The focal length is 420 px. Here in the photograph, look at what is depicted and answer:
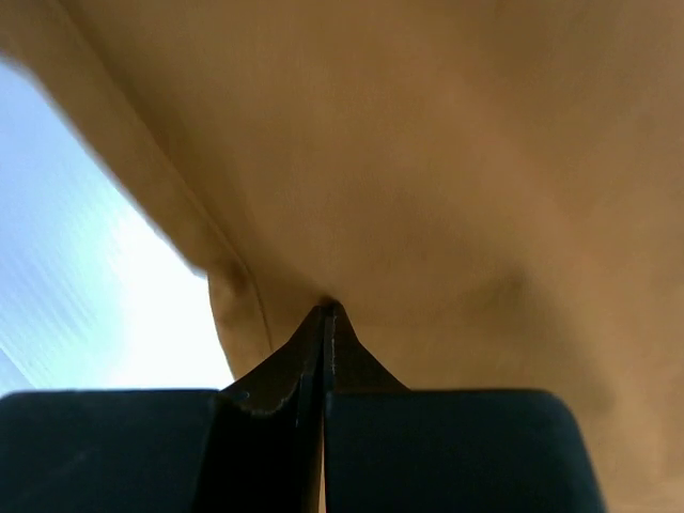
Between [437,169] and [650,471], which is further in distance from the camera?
[650,471]

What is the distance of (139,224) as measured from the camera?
150mm

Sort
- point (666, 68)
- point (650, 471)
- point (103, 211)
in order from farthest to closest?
point (650, 471), point (103, 211), point (666, 68)

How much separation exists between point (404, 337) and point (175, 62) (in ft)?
0.383

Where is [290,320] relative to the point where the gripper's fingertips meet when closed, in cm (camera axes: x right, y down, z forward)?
(-1.5, 0.3, 0.7)

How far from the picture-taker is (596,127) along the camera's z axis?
0.420 feet

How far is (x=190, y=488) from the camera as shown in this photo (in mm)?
29

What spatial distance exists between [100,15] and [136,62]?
14 millimetres

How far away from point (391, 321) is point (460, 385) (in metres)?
0.038

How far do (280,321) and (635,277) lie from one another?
0.126 m

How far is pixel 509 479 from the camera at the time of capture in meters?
0.029

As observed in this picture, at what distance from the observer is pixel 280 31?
0.119 metres

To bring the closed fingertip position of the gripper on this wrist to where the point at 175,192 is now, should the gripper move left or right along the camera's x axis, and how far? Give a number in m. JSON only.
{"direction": "left", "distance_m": 0.053}

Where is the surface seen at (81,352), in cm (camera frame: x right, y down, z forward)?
(-10.2, 3.6, 16.2)

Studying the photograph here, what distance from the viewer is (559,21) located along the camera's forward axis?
116 mm

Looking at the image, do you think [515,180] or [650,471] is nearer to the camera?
[515,180]

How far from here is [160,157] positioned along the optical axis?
5.56 inches

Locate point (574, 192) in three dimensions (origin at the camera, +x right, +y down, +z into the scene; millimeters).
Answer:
(74, -22, 135)

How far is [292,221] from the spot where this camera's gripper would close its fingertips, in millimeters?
35

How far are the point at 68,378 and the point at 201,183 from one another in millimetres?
98

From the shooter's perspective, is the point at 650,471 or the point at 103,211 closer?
the point at 103,211

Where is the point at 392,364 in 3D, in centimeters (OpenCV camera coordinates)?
(1.8, 4.0, 16.0)

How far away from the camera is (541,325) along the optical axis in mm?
150

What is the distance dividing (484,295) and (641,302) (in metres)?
0.056

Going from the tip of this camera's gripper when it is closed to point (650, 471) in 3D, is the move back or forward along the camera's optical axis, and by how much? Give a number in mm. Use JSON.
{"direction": "forward", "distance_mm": 25}

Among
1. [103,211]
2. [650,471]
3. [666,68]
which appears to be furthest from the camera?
[650,471]

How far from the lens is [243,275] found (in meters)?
0.154
